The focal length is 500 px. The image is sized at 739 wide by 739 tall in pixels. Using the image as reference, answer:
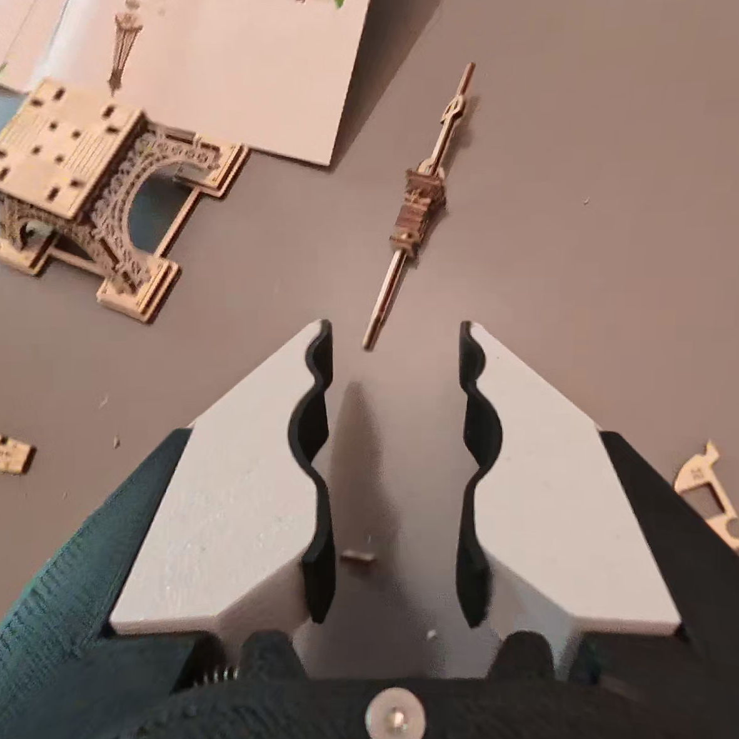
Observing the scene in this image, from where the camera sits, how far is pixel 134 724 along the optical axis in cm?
5.1

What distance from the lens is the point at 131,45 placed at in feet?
0.741

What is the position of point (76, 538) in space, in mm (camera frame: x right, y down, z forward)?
(-41, 24, 75)

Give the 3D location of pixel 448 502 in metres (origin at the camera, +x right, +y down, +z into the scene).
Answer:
(0.027, 0.043, 0.159)

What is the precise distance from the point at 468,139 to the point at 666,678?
0.627 feet

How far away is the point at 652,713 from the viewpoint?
0.170ft

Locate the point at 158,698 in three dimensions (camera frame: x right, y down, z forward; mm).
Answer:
(-22, 36, 56)

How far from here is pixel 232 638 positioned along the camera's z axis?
6.5 centimetres

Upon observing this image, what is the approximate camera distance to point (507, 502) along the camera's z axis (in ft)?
0.253

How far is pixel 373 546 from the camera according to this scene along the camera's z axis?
0.160 m

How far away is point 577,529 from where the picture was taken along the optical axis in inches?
2.84

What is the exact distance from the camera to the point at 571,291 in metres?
0.171

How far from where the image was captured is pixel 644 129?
0.602ft
